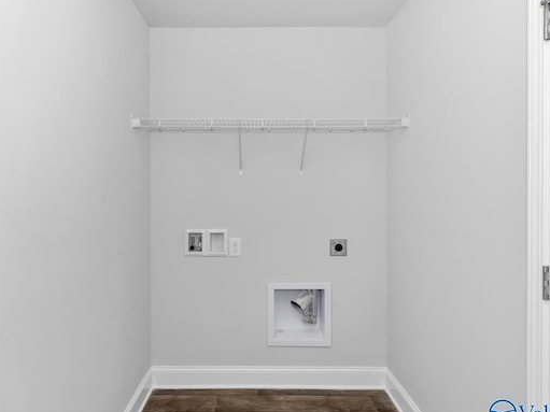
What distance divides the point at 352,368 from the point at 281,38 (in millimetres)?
2313

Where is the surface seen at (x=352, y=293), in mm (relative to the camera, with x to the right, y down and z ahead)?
(532, 602, 3037)

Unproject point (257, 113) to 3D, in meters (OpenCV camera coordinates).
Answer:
(-0.12, -0.63, 2.98)

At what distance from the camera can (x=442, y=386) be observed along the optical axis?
215 cm

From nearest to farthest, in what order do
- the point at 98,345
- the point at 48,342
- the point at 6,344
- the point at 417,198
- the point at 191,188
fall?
the point at 6,344
the point at 48,342
the point at 98,345
the point at 417,198
the point at 191,188

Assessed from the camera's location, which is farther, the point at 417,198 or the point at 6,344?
the point at 417,198

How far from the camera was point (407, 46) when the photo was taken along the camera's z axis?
2626 mm

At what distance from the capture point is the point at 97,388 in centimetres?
195

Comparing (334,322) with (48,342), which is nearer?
(48,342)

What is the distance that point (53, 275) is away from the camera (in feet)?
5.00

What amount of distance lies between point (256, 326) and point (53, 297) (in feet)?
5.61

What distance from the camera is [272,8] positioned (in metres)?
2.66

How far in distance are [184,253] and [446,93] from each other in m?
1.88

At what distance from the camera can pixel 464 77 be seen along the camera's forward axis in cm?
192

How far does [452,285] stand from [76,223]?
5.49ft

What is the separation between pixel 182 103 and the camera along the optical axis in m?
2.95

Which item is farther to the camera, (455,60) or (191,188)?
(191,188)

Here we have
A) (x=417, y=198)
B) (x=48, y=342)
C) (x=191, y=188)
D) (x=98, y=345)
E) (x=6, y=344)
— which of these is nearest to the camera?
(x=6, y=344)

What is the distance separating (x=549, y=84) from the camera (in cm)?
141

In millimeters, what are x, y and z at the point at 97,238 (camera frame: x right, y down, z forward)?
(-809, 147, 1952)

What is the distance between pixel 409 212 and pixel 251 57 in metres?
1.46

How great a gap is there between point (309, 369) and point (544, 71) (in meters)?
2.30

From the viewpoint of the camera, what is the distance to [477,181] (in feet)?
5.98
